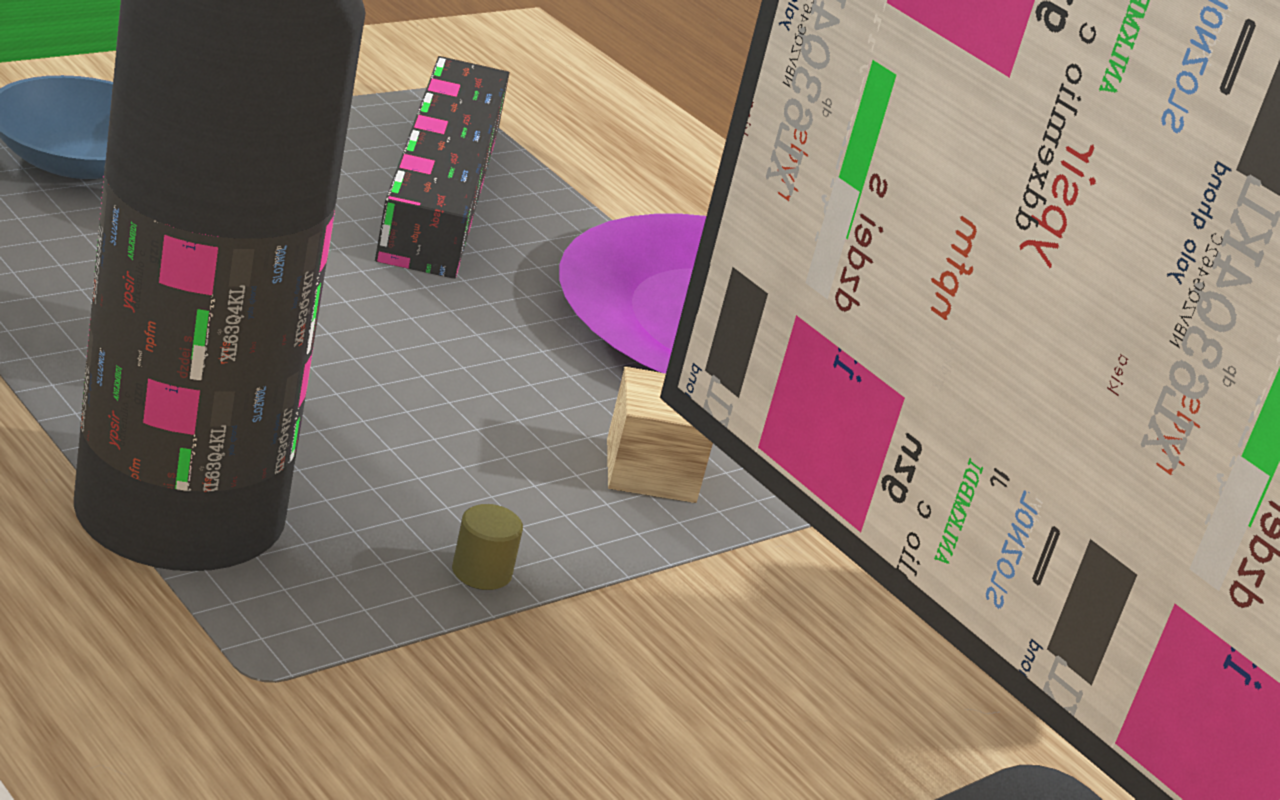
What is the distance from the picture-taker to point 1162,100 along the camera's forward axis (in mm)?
683

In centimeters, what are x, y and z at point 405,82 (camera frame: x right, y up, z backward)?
(-14.2, 19.2, -132.7)

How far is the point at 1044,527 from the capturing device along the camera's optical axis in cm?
75.4

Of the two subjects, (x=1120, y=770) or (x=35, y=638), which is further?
(x=35, y=638)

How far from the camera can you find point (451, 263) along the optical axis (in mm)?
1130

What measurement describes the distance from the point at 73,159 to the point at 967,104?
21.19 inches

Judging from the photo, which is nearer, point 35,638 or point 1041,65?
point 1041,65

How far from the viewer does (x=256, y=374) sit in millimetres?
847

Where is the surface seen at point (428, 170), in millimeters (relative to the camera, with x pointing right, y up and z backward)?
(-111, 120, -1150)

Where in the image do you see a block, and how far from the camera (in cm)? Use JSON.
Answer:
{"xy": [653, 443], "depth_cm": 98.9}

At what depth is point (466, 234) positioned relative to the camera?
3.775 ft

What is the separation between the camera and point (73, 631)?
84.4 centimetres

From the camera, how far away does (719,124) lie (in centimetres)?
308.2

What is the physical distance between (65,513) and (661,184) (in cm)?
48.5

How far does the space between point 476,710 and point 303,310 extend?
16.9cm

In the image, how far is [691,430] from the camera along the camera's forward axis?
986 millimetres

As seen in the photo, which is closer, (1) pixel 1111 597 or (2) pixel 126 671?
(1) pixel 1111 597

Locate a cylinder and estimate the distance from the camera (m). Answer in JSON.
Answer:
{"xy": [487, 546], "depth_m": 0.906}

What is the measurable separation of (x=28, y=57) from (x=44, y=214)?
0.44m
